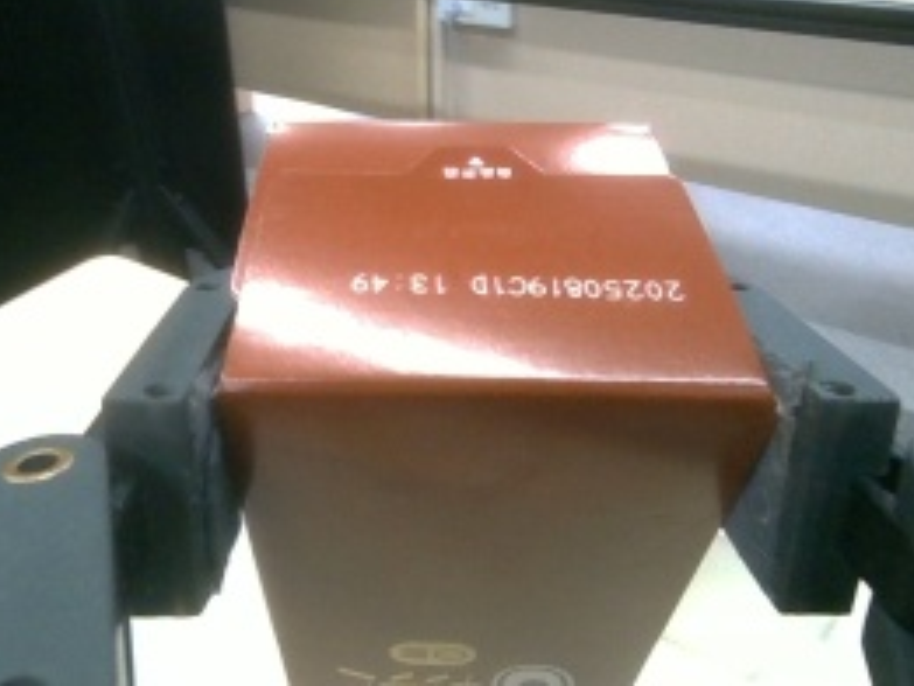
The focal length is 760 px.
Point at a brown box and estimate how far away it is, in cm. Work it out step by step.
Location: (495, 397)
Opposite edges: (222, 404), (772, 404)
Size in pixels = 772 − 222 = 550 px
Physical size ≈ 5.3 cm
Distance = focal length × physical size ÷ size in pixels = 760 × 5.3 ÷ 550 = 7.3 cm
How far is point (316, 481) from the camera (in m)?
0.081
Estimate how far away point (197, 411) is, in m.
0.071
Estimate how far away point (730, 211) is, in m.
2.128
